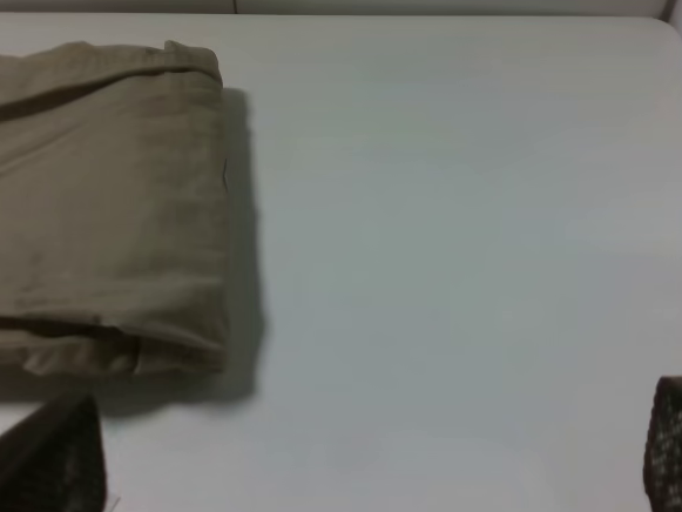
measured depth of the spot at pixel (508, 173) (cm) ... 52.8
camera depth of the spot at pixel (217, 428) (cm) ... 39.8
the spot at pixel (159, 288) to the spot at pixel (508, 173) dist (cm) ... 26.9
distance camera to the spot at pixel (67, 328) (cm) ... 38.3
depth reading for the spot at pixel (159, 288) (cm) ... 40.8
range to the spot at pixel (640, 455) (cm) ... 38.8
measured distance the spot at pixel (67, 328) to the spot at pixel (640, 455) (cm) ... 31.4
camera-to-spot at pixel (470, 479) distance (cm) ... 37.9
